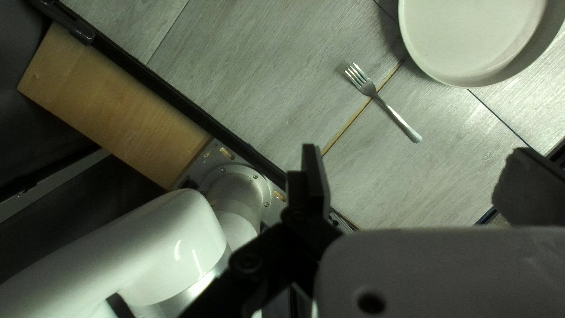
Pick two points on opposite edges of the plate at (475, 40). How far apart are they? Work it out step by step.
True size ≈ 21.7 cm
Edges: (405, 44), (549, 44)
Apparent size = 549 − 405 = 144 px
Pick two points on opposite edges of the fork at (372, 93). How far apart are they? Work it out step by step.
True size ≈ 17.6 cm
Edges: (348, 67), (418, 143)
Apparent size = √((418 − 348)² + (143 − 67)²) = 103 px
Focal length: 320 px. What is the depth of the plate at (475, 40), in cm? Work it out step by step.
Distance = focal length × true size / apparent size = 320 × 21.7 / 144 = 48.2 cm
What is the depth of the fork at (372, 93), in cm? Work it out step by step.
Distance = focal length × true size / apparent size = 320 × 17.6 / 103 = 54.7 cm
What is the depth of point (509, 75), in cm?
49.4
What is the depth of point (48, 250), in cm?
58.1
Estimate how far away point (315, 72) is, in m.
0.507
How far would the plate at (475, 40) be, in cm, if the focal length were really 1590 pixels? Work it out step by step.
Distance = focal length × true size / apparent size = 1590 × 21.7 / 144 = 239.6 cm
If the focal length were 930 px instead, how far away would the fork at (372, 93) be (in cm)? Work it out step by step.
Distance = focal length × true size / apparent size = 930 × 17.6 / 103 = 158.9 cm
